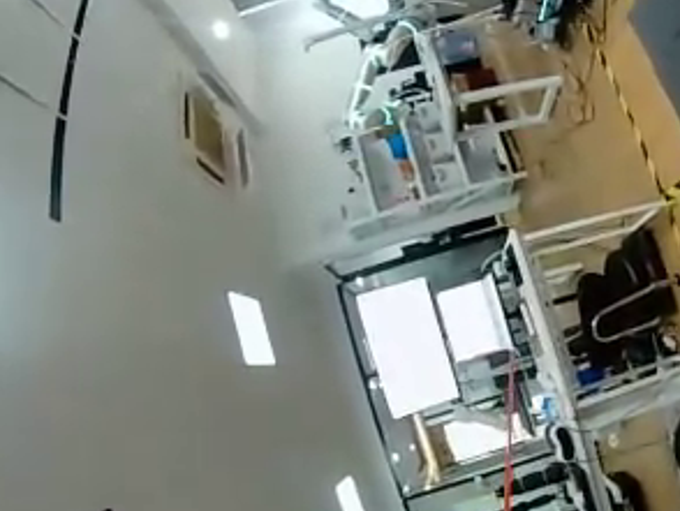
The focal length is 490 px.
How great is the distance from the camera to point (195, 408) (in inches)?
108.49

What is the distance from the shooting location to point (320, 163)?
5319 mm

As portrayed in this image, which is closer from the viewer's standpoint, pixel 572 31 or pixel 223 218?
pixel 572 31

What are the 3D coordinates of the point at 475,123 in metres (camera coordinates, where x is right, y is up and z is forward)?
(1.261, 1.358, 4.677)

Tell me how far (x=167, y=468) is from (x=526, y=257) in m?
2.012

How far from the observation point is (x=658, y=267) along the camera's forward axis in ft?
6.584

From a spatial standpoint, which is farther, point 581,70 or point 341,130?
point 341,130

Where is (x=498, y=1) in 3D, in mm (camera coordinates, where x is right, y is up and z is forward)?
(708, 1423, 2313)

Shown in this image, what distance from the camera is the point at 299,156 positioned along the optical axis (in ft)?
17.749

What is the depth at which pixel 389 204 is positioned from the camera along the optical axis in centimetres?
485.2

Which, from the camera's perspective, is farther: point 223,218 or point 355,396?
point 355,396

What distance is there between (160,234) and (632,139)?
8.984ft

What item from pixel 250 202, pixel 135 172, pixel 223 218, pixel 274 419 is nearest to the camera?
pixel 135 172

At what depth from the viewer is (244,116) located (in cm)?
517.3

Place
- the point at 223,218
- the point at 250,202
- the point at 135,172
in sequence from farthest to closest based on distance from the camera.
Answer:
the point at 250,202
the point at 223,218
the point at 135,172

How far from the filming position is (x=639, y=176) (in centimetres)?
203.0

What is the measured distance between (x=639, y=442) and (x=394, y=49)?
3.176m

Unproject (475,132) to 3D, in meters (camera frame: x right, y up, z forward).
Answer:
(0.909, 0.905, 3.359)

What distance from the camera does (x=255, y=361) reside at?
3.833m

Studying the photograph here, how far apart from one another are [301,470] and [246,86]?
4.133 meters

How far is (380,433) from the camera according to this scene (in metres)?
6.167

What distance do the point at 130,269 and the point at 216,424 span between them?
3.572ft

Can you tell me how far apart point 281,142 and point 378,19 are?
2.969m
